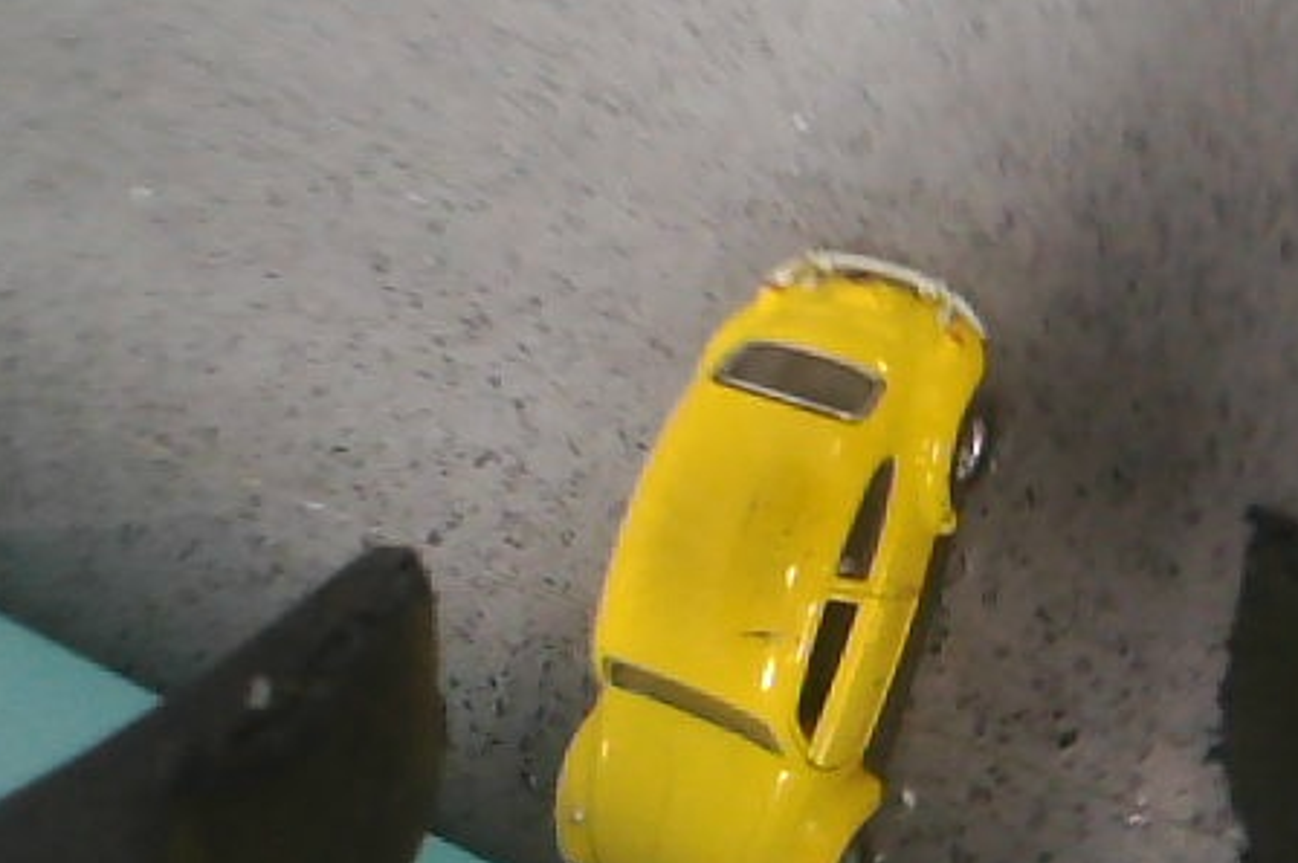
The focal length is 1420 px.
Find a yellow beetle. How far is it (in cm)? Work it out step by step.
Location: (827, 435)
Edges: (615, 555), (904, 642)
Size in pixels = sqrt((904 - 615)^2 + (642 - 555)^2) = 302 px
True size: about 4.4 cm
Distance from the camera = focal length * true size / size in pixels = 1420 * 4.4 / 302 = 20.7 cm
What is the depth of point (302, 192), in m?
0.290
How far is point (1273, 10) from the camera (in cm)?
22.7
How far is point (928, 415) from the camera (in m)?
0.208
